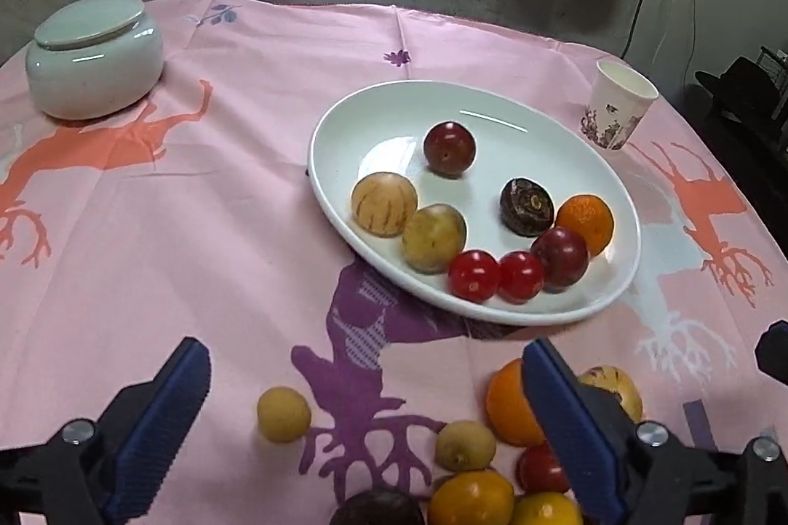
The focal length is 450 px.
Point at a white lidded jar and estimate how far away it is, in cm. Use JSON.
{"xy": [95, 57], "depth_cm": 30.4}
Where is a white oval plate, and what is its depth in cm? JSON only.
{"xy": [386, 123], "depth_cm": 36.8}
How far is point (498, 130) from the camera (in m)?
0.390
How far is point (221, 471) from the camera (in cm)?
17.7
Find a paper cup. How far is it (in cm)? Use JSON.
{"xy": [619, 115], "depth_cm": 37.9}
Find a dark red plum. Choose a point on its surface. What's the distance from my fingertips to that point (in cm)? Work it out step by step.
Where the fingertips would meet: at (362, 336), depth ~ 13.1 cm
Dark red plum: at (448, 148), depth ~ 33.1 cm
Forward = object depth - fingertip depth = 33.1 - 13.1 = 20.0 cm
Right of the fingertips ~ 6.4 cm
Down from the fingertips ~ -8.8 cm
Distance = sqrt(forward**2 + right**2 + down**2) = sqrt(20.0**2 + 6.4**2 + (-8.8)**2) = 22.8 cm
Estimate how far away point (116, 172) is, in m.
0.295
